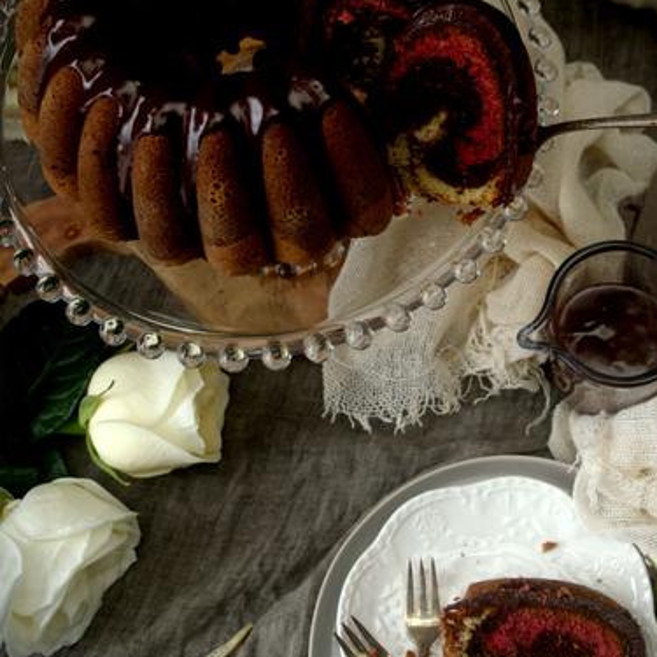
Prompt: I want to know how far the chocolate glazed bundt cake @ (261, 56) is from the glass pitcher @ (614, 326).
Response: 226 mm.

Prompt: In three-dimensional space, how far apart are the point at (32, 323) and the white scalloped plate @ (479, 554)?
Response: 263 mm.

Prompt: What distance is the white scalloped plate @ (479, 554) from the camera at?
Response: 931 mm.

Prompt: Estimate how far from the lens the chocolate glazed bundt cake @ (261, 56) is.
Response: 896 mm.

